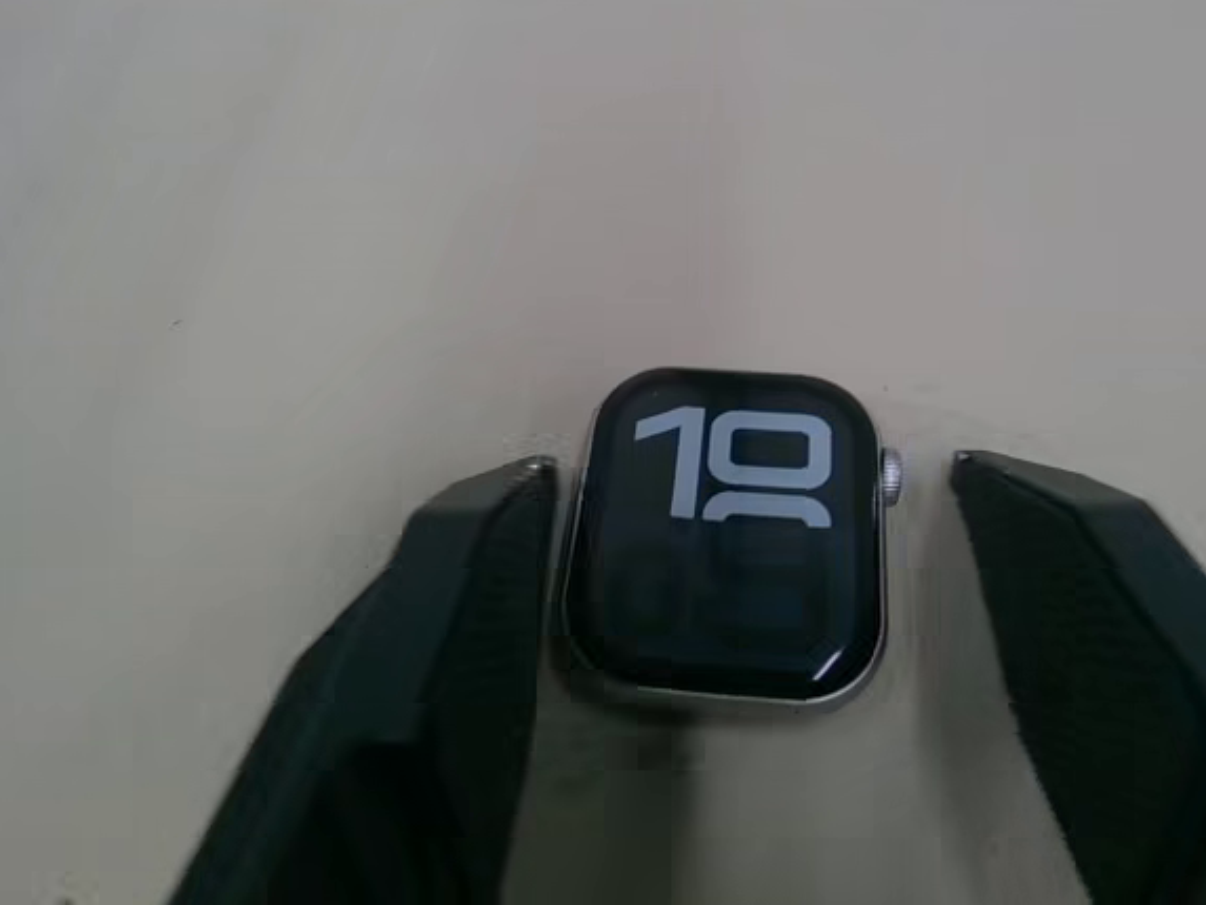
the watch seen at (725, 537) real width: 0.036 meters
lens-to-watch seen at (725, 537) distance: 0.094 meters
